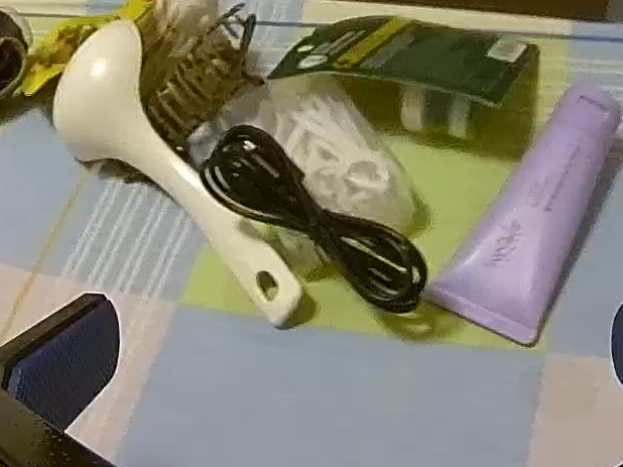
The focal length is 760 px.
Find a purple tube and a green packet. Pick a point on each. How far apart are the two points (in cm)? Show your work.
Purple tube: pixel (499, 280), depth ≈ 28.2 cm
Green packet: pixel (466, 63), depth ≈ 34.2 cm
Gap in the image plane ≈ 8.8 cm
Depth gap = 34.2 − 28.2 = 6.0 cm
Total distance = √(gap in the image plane² + depth gap²) = √(8.8² + 6.0²) = 10.7 cm
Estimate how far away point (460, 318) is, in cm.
28.5
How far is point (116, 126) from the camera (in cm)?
33.6
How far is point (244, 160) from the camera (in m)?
0.283
